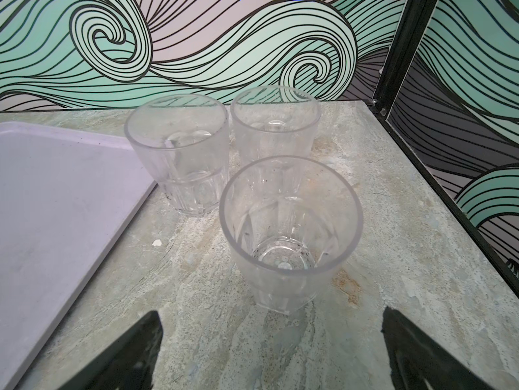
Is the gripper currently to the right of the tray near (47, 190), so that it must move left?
yep

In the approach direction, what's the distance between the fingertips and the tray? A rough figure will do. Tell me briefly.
Estimated 17 cm.

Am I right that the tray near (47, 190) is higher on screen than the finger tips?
Yep.

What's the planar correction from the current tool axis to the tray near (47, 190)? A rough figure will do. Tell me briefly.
Move the gripper 25 cm left and 2 cm down.

